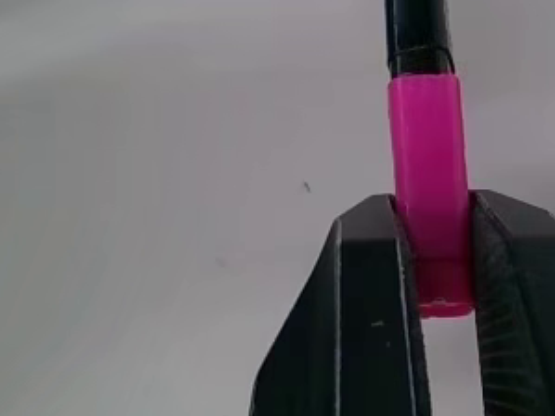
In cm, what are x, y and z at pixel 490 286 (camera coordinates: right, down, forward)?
(2.4, 0.9, 8.0)

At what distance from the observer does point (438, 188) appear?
9.4cm

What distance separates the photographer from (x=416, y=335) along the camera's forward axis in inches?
2.64

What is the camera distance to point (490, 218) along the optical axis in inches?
3.26

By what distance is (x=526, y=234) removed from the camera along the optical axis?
2.97 inches

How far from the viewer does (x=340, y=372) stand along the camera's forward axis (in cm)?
6.4

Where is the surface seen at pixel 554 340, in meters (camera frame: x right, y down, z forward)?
(0.024, 0.012, 0.064)

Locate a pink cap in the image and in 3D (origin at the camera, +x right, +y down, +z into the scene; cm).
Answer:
(425, 164), at (1.9, -0.6, 9.5)

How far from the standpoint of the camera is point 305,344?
0.069 m

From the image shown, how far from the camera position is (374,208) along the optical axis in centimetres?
8.9

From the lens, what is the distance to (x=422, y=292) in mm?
93

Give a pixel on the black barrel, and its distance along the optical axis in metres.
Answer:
(418, 32), 0.104 metres

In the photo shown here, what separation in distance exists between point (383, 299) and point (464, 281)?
2.7 centimetres

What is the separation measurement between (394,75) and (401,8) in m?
0.012
